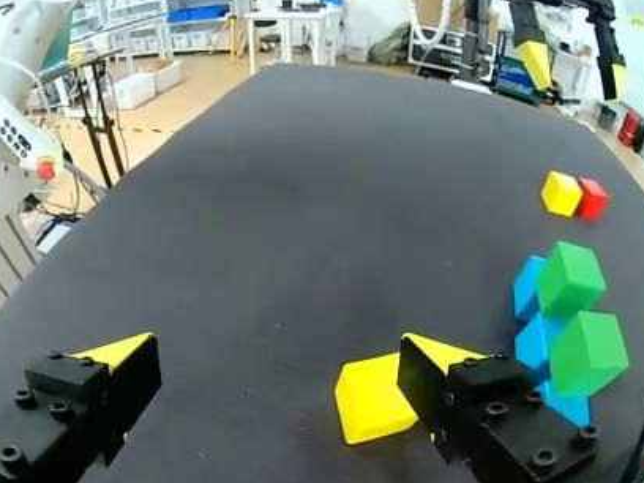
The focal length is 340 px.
(1) in the picture how much farther away the point at column 90, row 24 is than the point at column 267, row 79
(Unit: centimeters) Round it. Leave out the unit.
Solution: 296
(2) Depth reading at the point at column 65, row 2? (Unit: centimeters) Round it. Leave out the unit.
Solution: 30
(3) Depth reading at the point at column 497, row 292? (Unit: centimeters) Round it. Leave out the unit.
Solution: 20
(4) what depth is the point at column 423, row 24 at
(Unit: centimeters) Round it. Leave out the unit.
Solution: 308
(5) Work out how far the point at column 497, row 292 is from the point at column 90, row 24. (Unit: centimeters) Round it. Leave out the unit.
Solution: 601
(6) depth of the point at column 537, row 2
(Unit: centimeters) Round it. Leave out the unit.
Solution: 18
(7) Give the depth of the point at column 101, row 245 relative to the camera. (Unit: centimeters) Round it. Leave out the unit.
Solution: 21
